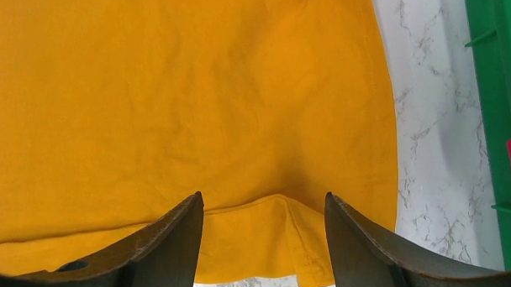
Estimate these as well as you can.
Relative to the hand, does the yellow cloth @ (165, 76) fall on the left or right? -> left
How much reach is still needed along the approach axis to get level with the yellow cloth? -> 13.9 cm
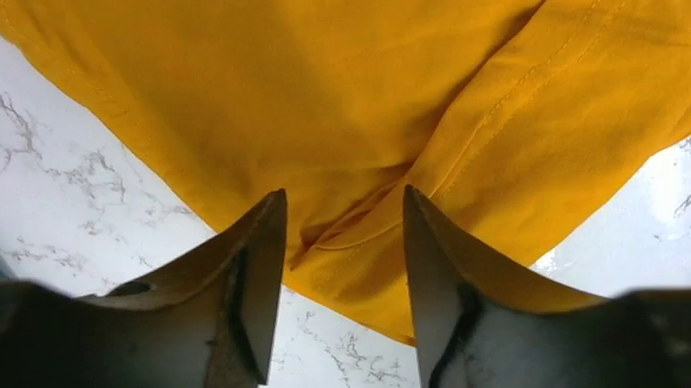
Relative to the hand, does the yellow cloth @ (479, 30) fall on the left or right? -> right
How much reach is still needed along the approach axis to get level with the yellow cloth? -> 4.0 cm
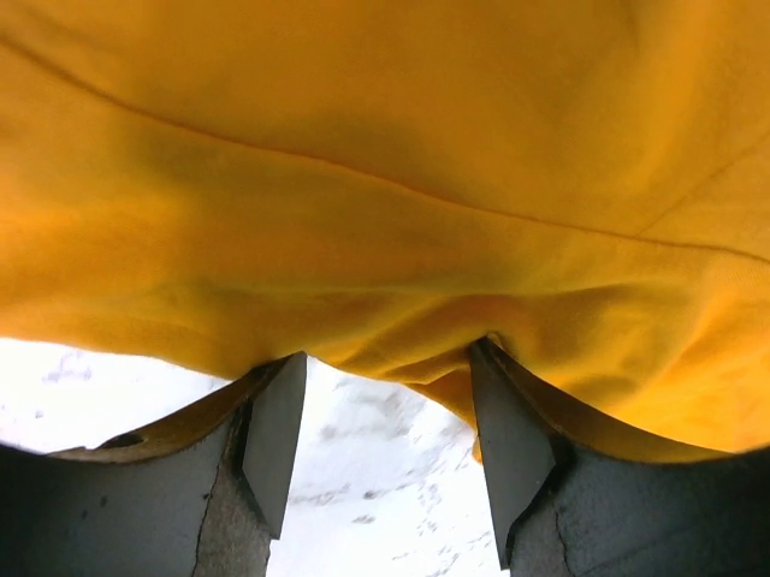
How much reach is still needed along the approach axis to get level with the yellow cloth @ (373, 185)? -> 0.8 cm
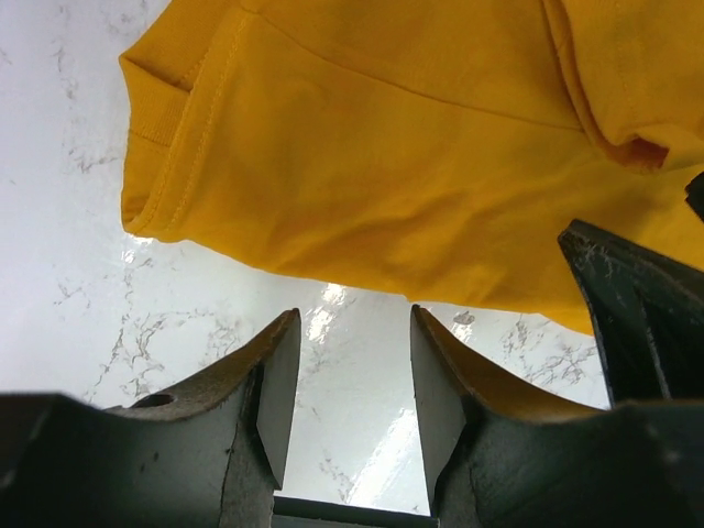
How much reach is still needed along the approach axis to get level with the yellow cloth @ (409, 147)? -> 5.1 cm
